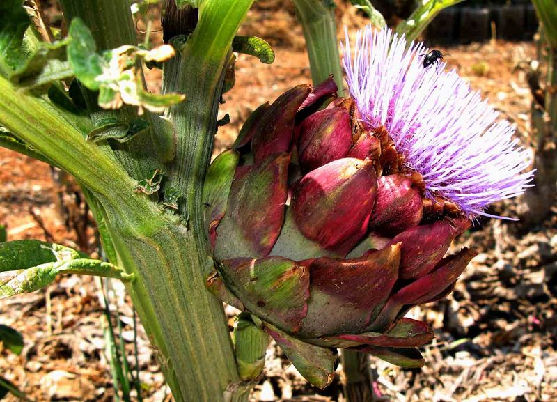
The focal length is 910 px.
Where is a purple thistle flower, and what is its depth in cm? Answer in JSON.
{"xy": [436, 122], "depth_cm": 35.5}
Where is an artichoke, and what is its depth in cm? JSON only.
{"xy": [340, 219], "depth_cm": 32.0}
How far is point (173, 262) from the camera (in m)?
0.33
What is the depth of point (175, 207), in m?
0.32
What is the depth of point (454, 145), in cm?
35.6
